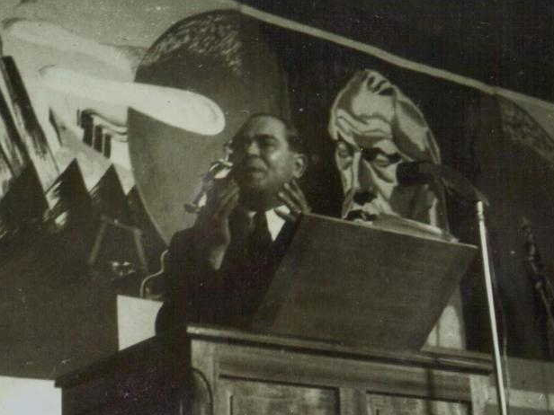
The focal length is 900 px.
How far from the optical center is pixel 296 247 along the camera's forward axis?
285 centimetres

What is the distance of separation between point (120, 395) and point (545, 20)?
4494 mm

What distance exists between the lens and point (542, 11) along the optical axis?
6112 millimetres

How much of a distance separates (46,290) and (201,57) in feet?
5.57

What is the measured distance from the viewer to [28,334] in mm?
4089

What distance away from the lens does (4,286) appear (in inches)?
161

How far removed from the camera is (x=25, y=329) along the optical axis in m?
4.09

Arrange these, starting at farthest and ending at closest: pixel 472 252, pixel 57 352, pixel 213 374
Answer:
pixel 57 352
pixel 472 252
pixel 213 374

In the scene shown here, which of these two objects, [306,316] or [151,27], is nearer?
[306,316]

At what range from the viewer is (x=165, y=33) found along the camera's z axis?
16.6 feet

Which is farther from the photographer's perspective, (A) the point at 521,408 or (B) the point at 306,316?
(A) the point at 521,408

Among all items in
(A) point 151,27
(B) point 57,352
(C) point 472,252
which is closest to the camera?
(C) point 472,252

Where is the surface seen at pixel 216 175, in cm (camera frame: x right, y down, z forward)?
(-33, -18, 492)

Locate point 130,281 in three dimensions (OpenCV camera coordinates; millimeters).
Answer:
(-725, 368, 4454)

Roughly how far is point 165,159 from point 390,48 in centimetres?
196

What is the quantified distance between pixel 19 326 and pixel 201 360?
6.03 ft

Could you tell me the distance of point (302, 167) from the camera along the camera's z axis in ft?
17.2

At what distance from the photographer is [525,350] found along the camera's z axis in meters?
5.66

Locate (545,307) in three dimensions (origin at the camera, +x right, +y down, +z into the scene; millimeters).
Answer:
(1728, 645, 5857)

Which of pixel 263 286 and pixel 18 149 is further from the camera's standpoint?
pixel 18 149

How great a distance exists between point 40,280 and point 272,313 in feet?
5.53

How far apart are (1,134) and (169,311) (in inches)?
46.5

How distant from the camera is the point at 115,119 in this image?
468 cm
